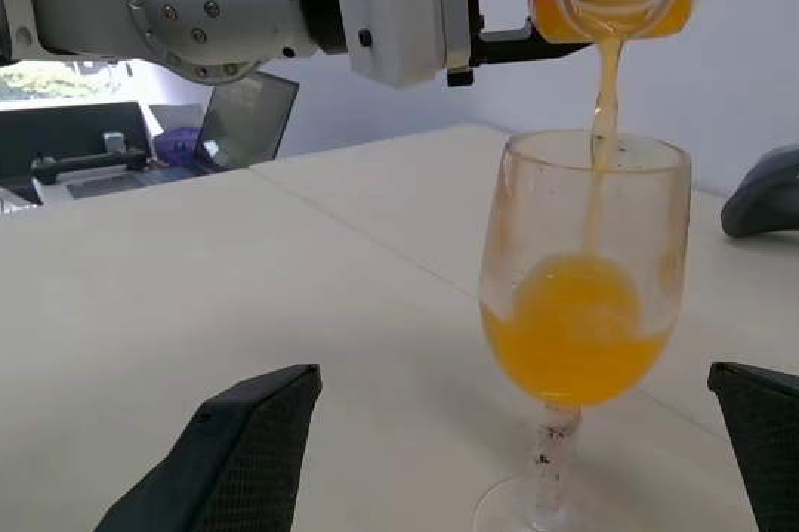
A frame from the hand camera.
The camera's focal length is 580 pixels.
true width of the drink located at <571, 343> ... 5.1 cm.
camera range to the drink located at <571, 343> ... 18.0 cm.
